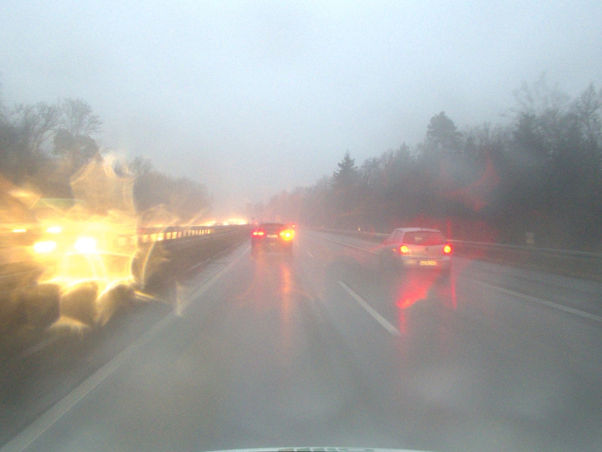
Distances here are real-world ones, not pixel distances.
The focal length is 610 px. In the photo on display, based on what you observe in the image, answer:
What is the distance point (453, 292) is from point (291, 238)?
35.7 ft

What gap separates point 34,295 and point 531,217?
20.2m

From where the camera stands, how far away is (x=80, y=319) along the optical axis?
26.3 ft

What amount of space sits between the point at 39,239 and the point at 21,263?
0.44 meters

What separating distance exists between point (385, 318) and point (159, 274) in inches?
231

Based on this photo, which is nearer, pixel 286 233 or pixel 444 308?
pixel 444 308

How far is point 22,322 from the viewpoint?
26.0 ft

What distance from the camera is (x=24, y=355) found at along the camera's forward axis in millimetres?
6135

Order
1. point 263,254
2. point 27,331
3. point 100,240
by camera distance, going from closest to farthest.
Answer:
point 27,331 → point 100,240 → point 263,254

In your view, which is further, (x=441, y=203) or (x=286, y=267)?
(x=286, y=267)

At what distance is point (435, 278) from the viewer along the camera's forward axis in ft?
52.8

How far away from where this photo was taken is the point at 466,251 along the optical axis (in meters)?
16.3

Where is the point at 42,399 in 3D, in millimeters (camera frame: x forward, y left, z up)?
(5369, 2289, -1462)

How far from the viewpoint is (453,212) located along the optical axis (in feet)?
53.1

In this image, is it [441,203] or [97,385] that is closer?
[97,385]

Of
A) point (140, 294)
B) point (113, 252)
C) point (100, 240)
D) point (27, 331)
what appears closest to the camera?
point (27, 331)

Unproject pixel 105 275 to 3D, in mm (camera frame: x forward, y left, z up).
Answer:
(11985, 3854, -925)

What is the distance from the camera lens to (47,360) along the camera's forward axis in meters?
6.87

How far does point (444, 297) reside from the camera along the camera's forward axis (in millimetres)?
16122

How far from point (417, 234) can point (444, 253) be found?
32.8 inches

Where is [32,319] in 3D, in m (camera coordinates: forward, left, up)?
(8.29, 3.67, -1.22)

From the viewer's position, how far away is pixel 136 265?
14.0 m

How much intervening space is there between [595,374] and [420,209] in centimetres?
1022
